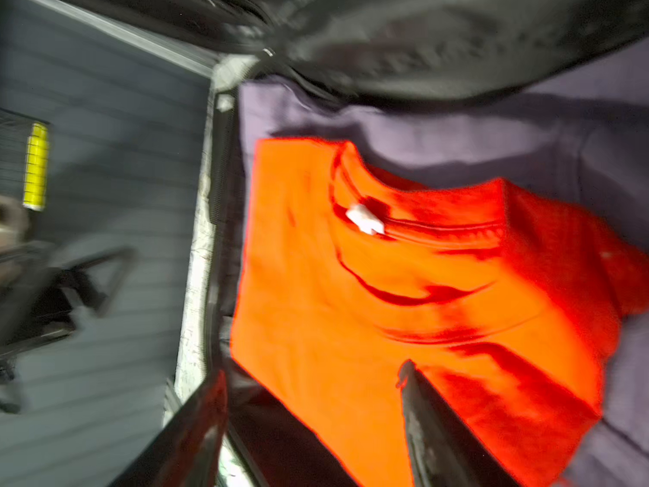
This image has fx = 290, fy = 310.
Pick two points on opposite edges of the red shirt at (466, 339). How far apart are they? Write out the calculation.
Actual size ≈ 24.7 cm
Edges: (240, 285), (603, 373)
Size in pixels = √((603 - 240)² + (373 - 285)²) = 374 px
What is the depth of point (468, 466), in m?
0.062
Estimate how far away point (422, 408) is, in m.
0.085
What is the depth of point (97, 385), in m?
0.624
